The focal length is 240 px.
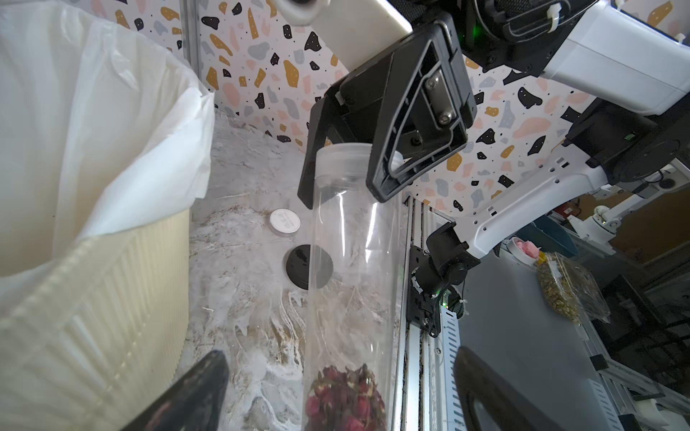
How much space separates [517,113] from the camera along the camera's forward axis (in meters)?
0.575

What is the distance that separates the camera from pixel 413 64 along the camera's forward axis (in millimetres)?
124

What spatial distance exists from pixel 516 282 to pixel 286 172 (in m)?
0.700

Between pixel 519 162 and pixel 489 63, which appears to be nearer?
pixel 489 63

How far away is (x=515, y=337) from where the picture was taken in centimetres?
54.0

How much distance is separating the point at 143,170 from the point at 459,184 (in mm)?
749

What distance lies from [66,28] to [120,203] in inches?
6.63

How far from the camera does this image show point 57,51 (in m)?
0.162

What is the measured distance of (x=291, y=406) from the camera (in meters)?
0.320

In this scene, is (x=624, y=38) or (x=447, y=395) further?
(x=447, y=395)

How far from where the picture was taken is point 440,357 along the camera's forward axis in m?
0.442

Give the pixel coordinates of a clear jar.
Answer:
(355, 242)

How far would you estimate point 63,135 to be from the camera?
179mm

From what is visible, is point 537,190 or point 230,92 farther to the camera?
point 230,92

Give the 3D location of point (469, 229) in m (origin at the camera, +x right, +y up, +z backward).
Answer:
(0.223, -0.009, -0.420)

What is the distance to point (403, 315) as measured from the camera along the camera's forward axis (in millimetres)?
469

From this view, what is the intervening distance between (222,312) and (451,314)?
1.455 ft

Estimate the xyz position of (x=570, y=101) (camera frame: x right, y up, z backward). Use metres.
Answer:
(0.510, 0.256, -0.539)
